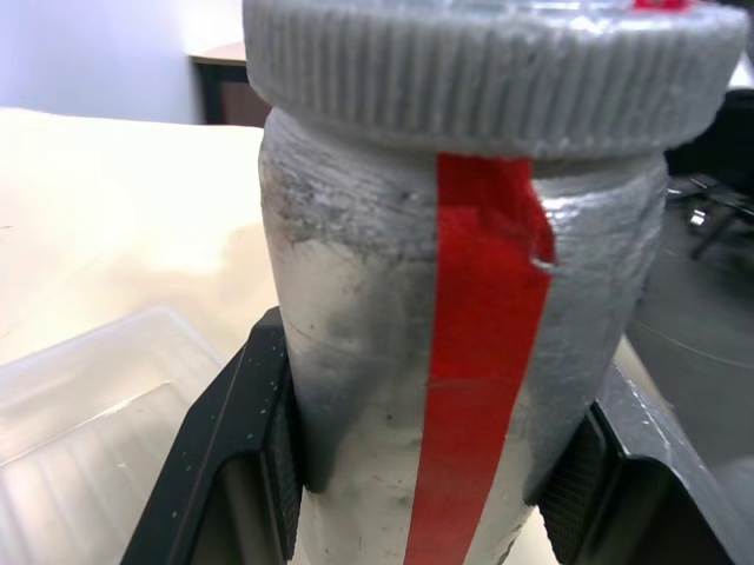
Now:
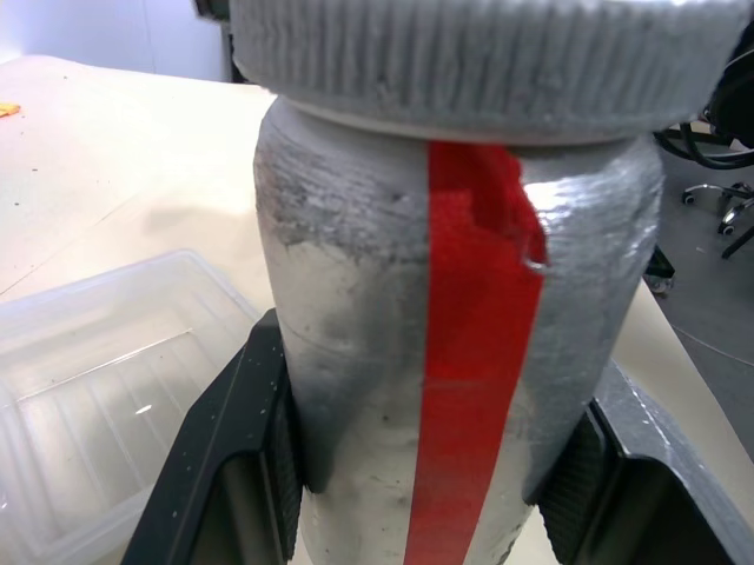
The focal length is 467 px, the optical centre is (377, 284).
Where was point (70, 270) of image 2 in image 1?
[46, 330]
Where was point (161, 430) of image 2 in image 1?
[142, 484]
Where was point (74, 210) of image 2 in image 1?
[49, 268]
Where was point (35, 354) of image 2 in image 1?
[15, 419]
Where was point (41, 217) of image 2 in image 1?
[16, 277]
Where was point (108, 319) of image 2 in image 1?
[86, 377]
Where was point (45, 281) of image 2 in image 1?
[22, 344]
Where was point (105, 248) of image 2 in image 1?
[80, 305]
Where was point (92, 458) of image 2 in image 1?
[74, 519]
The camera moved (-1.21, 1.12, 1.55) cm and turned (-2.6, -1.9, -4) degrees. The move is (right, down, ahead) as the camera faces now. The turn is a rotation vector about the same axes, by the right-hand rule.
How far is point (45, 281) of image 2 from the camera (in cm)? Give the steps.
Match in image 1: (22, 344)
Lens distortion: small
Corrected for the turn = (22, 344) rotated by (2.6, 1.9, 4) degrees = (45, 298)
Parallax in y = 298 − 281 = 17 px
Pixels from centre = 298 − 284 = 14 px
Depth = (focal length × move down − pixels from centre × move ahead) ÷ parallax = (467 × 1.12 − 14 × 1.55) ÷ 17 = (523.04 − 21.7) ÷ 17 = 501.34 ÷ 17 = 29.5 cm
